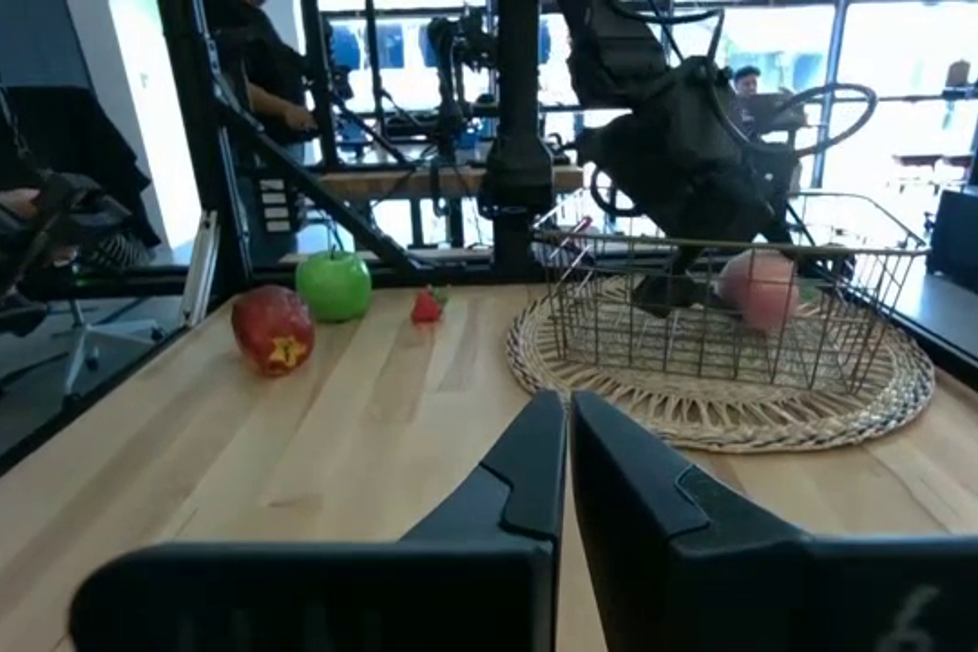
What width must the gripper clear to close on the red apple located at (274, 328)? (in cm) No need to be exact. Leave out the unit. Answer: 6
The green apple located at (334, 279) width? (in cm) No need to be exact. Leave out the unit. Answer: 8
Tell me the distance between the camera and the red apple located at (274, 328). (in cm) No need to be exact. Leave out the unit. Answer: 51
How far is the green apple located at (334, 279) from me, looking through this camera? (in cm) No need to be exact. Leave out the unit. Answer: 62
